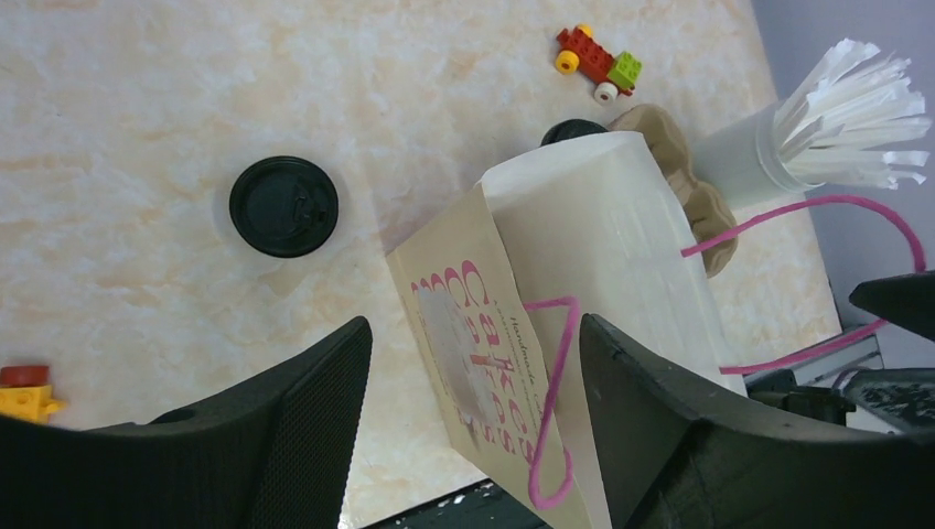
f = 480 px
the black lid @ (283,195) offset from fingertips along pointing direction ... 250 mm
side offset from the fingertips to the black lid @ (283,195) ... 177 mm to the left
